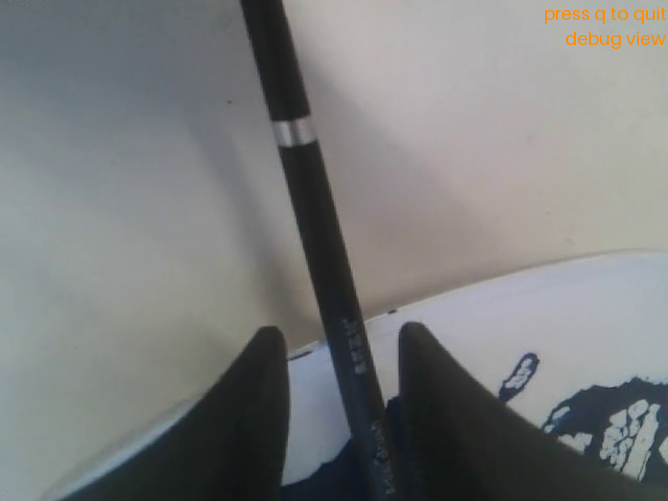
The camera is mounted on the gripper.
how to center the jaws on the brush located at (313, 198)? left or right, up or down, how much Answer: 0.6 cm to the left; 3.7 cm up
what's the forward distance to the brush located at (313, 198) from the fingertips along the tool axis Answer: around 1.7 cm
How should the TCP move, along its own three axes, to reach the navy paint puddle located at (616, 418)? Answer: 10.6 cm to the right; 6.2 cm down; 5.7 cm forward
